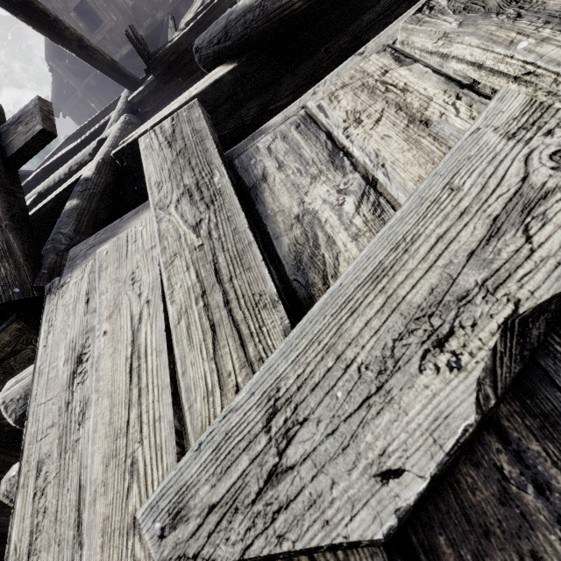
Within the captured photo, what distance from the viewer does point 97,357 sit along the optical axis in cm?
136

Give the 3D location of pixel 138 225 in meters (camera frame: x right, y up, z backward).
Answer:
(-0.84, 0.33, -1.66)

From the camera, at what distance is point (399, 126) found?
3.81 ft

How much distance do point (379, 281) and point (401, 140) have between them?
670mm

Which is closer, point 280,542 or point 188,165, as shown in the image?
point 280,542

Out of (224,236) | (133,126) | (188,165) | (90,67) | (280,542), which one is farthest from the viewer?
(90,67)

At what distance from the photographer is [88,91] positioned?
15789 mm

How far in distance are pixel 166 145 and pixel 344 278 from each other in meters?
1.45

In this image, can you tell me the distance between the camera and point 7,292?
185cm

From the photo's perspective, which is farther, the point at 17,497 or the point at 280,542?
the point at 17,497

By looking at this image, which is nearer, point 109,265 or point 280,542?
point 280,542

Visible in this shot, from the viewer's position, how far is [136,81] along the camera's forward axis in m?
7.59

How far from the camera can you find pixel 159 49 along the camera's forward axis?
6.93 meters

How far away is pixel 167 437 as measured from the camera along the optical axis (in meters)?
0.98

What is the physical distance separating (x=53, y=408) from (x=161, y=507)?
3.07 ft

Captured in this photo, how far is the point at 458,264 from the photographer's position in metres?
0.74

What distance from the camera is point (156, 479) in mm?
941

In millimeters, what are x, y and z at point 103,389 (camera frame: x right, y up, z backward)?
(-783, -484, -1244)

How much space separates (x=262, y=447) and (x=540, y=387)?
2.30ft

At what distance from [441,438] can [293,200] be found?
991mm

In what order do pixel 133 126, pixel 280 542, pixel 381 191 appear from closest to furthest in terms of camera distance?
1. pixel 280 542
2. pixel 381 191
3. pixel 133 126

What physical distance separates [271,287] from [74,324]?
1273 mm

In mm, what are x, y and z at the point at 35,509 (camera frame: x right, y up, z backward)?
(-1012, -946, -1158)
